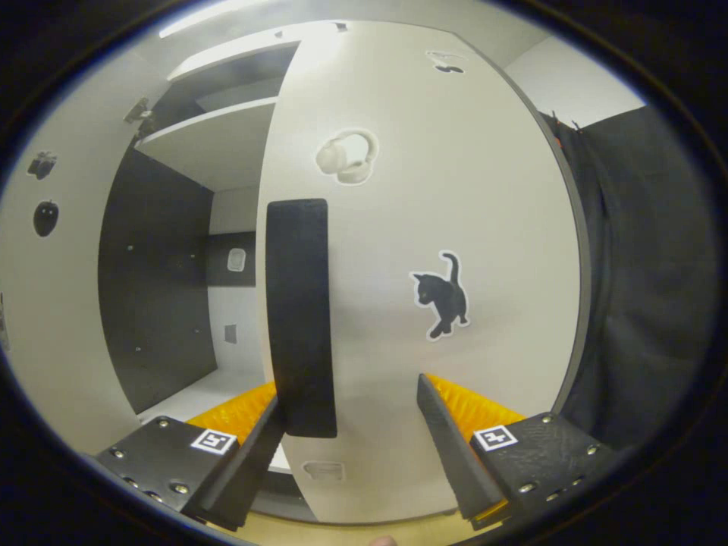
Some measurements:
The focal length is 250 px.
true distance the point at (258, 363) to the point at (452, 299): 435 millimetres.
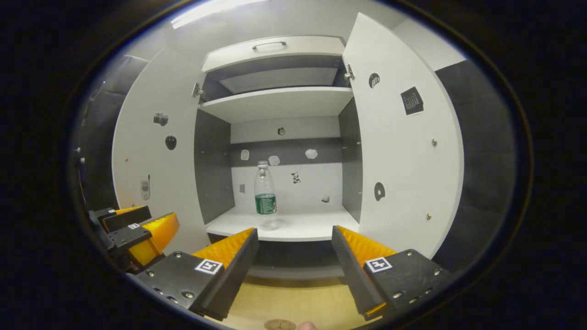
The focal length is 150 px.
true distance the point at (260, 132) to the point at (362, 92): 474 millimetres.
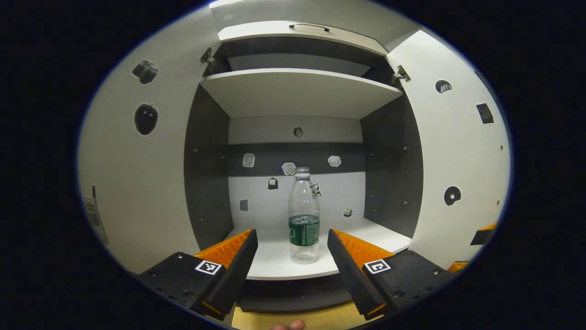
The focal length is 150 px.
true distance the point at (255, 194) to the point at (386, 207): 426 millimetres.
